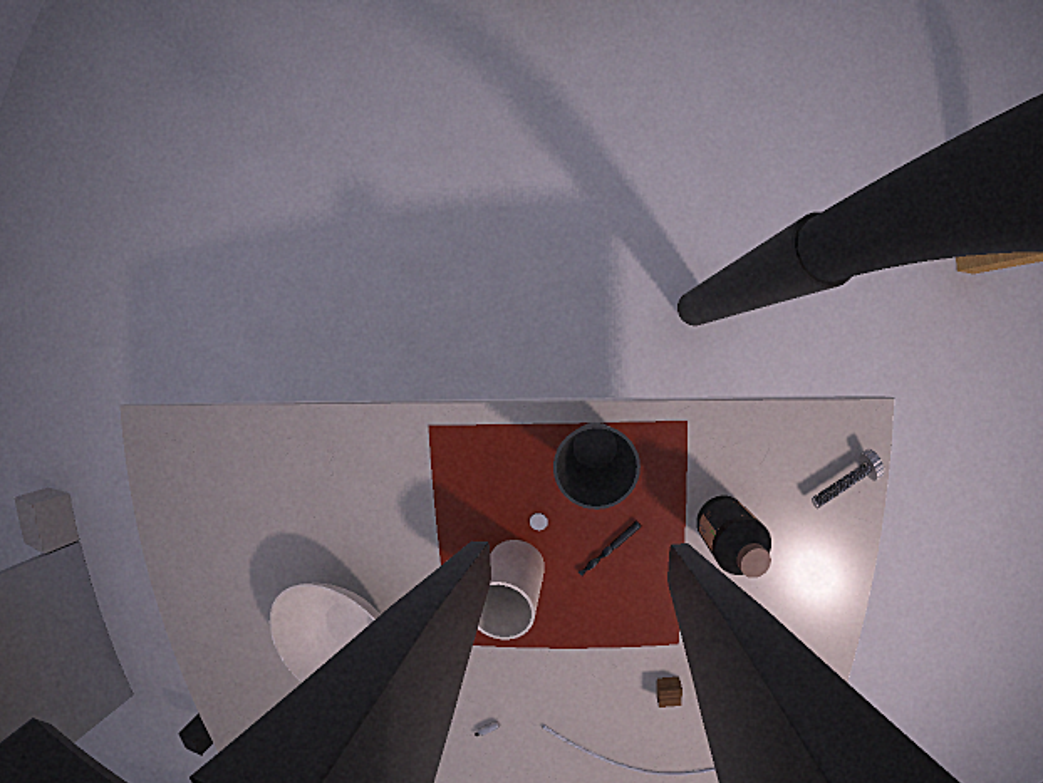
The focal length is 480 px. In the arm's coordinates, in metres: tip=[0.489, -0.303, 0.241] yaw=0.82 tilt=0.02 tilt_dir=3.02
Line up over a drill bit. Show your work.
Drill bit: pixel (612, 547)
Where the gripper would land: (585, 429)
Gap right in the image ≈ 0.033 m
Gap up in the image ≈ -0.147 m
Image right, in the arm's axes = (cos(yaw), sin(yaw)) = (cos(0.82), sin(0.82)) = (0.682, 0.731)
Image up, in the arm's axes = (-sin(yaw), cos(yaw)) = (-0.731, 0.682)
Move = gap right × image right + gap up × image up = 0.033 × (0.682, 0.731) + (-0.147) × (-0.731, 0.682) = (0.130, -0.076) m
Target = tip + move = (0.489, -0.303) + (0.130, -0.076) = (0.619, -0.379) m
Distance to move = √(0.130² + (-0.076)²) = 0.151 m
Lined up already (within 0.02 m)? 0.151 ≥ 0.02, so no
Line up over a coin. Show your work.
Coin: pixel (539, 522)
Where the gripper would land: (585, 429)
Gap right in the image ≈ -0.050 m
Gap up in the image ≈ -0.121 m
Image right, in the arm's axes = (cos(yaw), sin(yaw)) = (cos(0.82), sin(0.82)) = (0.682, 0.731)
Image up, in the arm's axes = (-sin(yaw), cos(yaw)) = (-0.731, 0.682)
Move = gap right × image right + gap up × image up = -0.050 × (0.682, 0.731) + (-0.121) × (-0.731, 0.682) = (0.054, -0.119) m
Target = tip + move = (0.489, -0.303) + (0.054, -0.119) = (0.543, -0.422) m
Distance to move = √(0.054² + (-0.119)²) = 0.131 m
Lined up already (within 0.02 m)? 0.131 ≥ 0.02, so no
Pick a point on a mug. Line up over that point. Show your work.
Mug: pixel (505, 602)
Where the gripper would land: (585, 429)
Gap right in the image ≈ -0.086 m
Gap up in the image ≈ -0.206 m
Image right, in the arm's axes = (cos(yaw), sin(yaw)) = (cos(0.82), sin(0.82)) = (0.682, 0.731)
Image up, in the arm's axes = (-sin(yaw), cos(yaw)) = (-0.731, 0.682)
Move = gap right × image right + gap up × image up = -0.086 × (0.682, 0.731) + (-0.206) × (-0.731, 0.682) = (0.092, -0.203) m
Target = tip + move = (0.489, -0.303) + (0.092, -0.203) = (0.581, -0.506) m
Distance to move = √(0.092² + (-0.203)²) = 0.223 m
Lined up already (within 0.02 m)? 0.223 ≥ 0.02, so no
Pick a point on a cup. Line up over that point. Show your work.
Cup: pixel (596, 466)
Where the gripper would land: (585, 429)
Gap right in the image ≈ 0.012 m
Gap up in the image ≈ -0.054 m
Image right, in the arm's axes = (cos(yaw), sin(yaw)) = (cos(0.82), sin(0.82)) = (0.682, 0.731)
Image up, in the arm's axes = (-sin(yaw), cos(yaw)) = (-0.731, 0.682)
Move = gap right × image right + gap up × image up = 0.012 × (0.682, 0.731) + (-0.054) × (-0.731, 0.682) = (0.048, -0.028) m
Target = tip + move = (0.489, -0.303) + (0.048, -0.028) = (0.537, -0.331) m
Distance to move = √(0.048² + (-0.028)²) = 0.056 m
Lined up already (within 0.02 m)? 0.056 ≥ 0.02, so no
